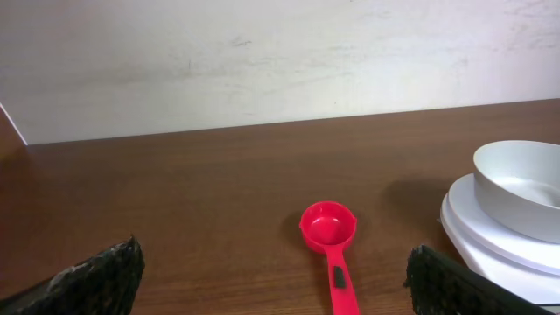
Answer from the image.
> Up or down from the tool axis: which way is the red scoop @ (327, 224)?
down
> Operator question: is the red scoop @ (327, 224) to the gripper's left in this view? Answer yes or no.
No.
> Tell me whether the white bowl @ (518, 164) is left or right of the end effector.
right
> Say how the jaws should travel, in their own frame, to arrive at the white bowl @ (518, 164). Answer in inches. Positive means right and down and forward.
10.3, 2.8, 8.1
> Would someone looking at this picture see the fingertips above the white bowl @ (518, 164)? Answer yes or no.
No.
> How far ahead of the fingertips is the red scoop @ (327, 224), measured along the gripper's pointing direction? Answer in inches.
7.3
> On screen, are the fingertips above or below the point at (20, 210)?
Below.
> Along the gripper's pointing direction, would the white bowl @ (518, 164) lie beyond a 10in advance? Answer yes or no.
No.
